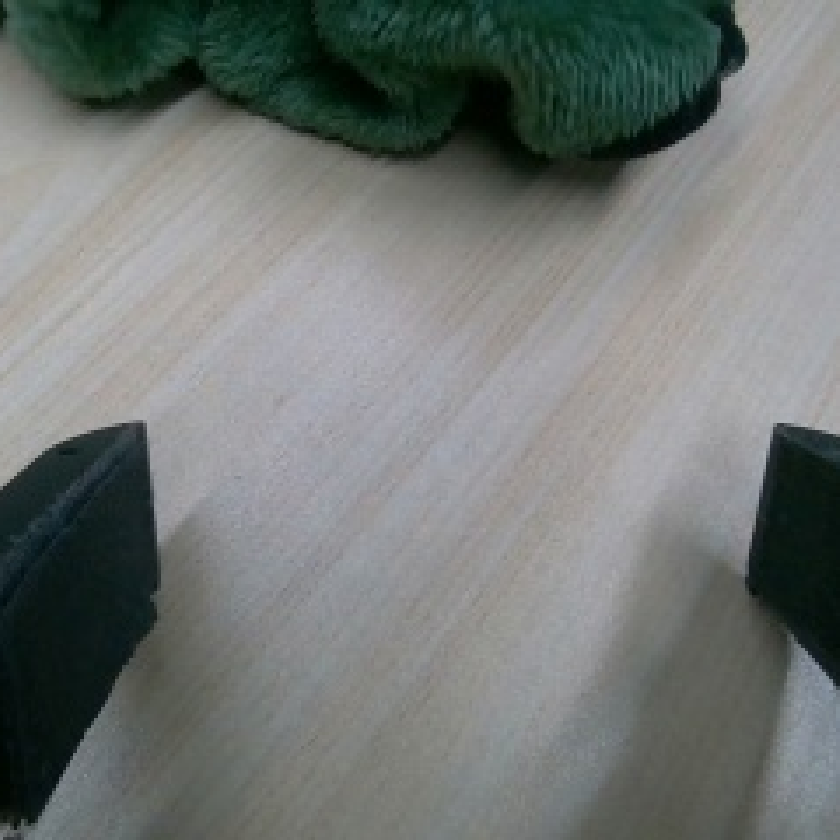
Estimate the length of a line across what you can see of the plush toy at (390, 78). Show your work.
Actual size ≈ 11.5 cm
Edges: (50, 78), (722, 78)
Apparent size = 722 - 50 = 672 px
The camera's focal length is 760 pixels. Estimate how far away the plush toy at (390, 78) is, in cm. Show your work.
Distance from the camera = focal length · actual size / apparent size = 760 · 11.5 / 672 = 13.0 cm
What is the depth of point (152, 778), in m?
0.091
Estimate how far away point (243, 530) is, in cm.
10.6
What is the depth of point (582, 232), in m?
0.132
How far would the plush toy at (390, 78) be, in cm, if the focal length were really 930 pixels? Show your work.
Distance from the camera = focal length · actual size / apparent size = 930 · 11.5 / 672 = 15.9 cm
